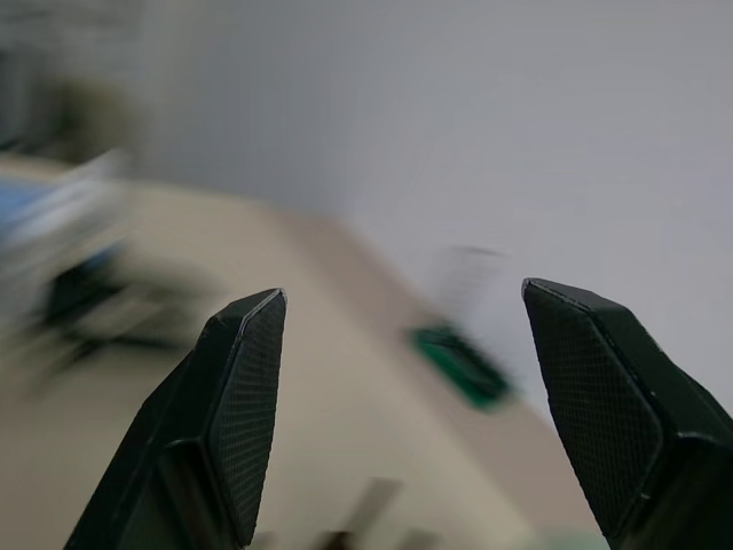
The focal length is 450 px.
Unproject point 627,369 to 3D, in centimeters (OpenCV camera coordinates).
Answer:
(3.9, 1.4, 6.5)

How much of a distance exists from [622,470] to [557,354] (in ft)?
0.08

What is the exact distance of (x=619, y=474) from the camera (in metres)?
0.07

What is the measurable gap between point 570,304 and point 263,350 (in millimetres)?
57

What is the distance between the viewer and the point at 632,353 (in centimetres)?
6.6

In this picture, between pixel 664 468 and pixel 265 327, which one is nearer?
pixel 664 468

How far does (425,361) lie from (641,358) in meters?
0.58

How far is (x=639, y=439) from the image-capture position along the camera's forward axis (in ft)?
0.20

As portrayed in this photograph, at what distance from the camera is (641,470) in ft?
0.20

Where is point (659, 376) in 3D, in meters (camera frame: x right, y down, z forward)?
(0.042, 0.014, 0.063)

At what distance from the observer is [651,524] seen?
62 millimetres

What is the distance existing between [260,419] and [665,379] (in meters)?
0.06

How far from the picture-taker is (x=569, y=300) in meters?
0.08

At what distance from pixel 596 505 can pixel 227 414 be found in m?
0.06

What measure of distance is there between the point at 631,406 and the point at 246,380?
0.189 feet

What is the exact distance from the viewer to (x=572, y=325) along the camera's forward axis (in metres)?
0.08

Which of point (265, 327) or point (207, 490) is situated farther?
point (265, 327)

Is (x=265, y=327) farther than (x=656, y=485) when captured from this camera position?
Yes

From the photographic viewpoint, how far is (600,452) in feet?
0.23

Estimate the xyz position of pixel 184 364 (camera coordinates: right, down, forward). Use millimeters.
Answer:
(-26, 14, 67)

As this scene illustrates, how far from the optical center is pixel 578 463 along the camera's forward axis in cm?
7.7
